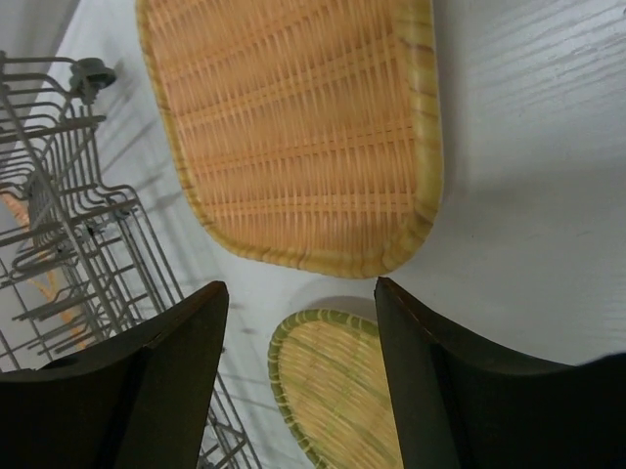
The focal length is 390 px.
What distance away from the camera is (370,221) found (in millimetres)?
188

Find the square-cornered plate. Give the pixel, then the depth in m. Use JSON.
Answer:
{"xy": [294, 128], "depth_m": 0.205}

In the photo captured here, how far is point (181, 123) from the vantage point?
10.24 inches

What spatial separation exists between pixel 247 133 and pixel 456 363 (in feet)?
0.638

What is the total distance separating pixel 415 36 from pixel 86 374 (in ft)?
0.459

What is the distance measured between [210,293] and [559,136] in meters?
0.138

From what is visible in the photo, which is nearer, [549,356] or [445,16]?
[445,16]

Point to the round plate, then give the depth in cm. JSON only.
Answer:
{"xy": [337, 392], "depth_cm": 26.8}

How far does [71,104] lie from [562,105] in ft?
1.190

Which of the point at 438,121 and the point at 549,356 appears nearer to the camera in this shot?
the point at 438,121

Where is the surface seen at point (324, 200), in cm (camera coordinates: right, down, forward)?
(0.5, -1.9, 20.5)

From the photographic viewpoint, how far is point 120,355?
3.05 inches

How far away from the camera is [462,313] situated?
0.195 meters

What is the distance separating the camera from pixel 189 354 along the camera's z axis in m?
0.103

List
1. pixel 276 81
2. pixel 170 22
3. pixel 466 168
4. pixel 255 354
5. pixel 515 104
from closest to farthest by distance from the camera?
pixel 515 104
pixel 466 168
pixel 276 81
pixel 170 22
pixel 255 354

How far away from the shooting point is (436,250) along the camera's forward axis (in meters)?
0.192

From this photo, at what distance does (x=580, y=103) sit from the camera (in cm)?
13.4

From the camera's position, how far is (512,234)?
6.51 inches

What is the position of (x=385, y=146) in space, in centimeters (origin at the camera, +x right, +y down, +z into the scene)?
(3.1, -4.0, 16.8)
